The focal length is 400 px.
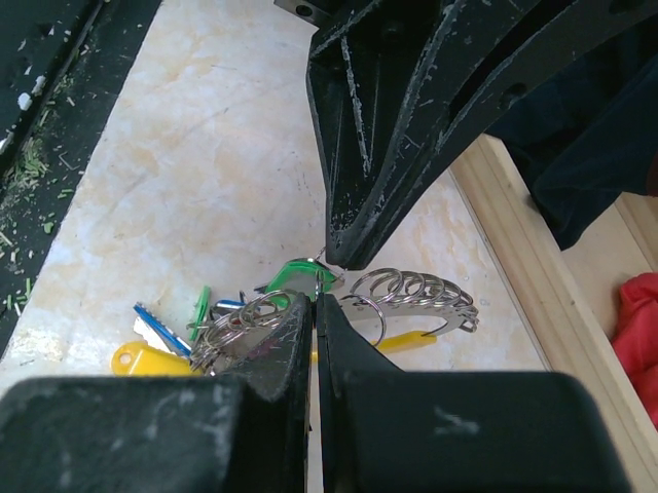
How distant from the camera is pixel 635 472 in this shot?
29.6 centimetres

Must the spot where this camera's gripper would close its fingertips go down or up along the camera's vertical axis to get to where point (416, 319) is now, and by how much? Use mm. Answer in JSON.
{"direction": "down", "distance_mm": 33}

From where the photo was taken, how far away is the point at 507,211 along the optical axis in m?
0.333

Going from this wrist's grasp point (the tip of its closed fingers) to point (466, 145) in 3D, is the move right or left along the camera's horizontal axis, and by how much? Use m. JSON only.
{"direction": "right", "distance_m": 0.048}

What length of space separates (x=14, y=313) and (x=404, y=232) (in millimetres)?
264

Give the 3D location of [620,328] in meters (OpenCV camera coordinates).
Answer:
(0.276, 0.074, 0.377)

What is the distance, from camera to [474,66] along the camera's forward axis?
10.8 centimetres

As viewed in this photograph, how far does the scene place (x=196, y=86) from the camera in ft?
0.983

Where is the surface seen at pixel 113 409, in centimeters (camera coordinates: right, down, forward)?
(-1.7, 1.3, 3.2)

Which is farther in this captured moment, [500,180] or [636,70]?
[636,70]

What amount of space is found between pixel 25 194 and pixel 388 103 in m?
0.233

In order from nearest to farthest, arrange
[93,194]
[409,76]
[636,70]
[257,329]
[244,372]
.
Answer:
[244,372]
[409,76]
[257,329]
[93,194]
[636,70]

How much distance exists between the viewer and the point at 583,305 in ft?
1.002

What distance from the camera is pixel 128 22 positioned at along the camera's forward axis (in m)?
0.314

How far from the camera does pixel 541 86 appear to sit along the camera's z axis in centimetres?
33.5

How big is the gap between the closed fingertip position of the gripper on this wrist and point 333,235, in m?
0.026

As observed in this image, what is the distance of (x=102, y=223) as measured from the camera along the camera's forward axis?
0.239 meters

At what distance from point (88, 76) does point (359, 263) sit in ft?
0.860

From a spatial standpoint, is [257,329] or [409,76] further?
[257,329]

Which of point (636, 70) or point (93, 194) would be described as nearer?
point (93, 194)

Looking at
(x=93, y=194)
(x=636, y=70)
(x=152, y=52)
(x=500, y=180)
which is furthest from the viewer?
(x=636, y=70)

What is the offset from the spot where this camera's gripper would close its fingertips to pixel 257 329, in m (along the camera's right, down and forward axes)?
(-0.026, 0.013, 0.020)

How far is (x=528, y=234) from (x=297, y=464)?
1.017ft

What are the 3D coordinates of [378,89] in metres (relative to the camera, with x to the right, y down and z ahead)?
(0.017, -0.054, 0.135)

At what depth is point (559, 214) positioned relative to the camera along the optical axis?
0.309 metres

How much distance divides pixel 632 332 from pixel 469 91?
351 mm
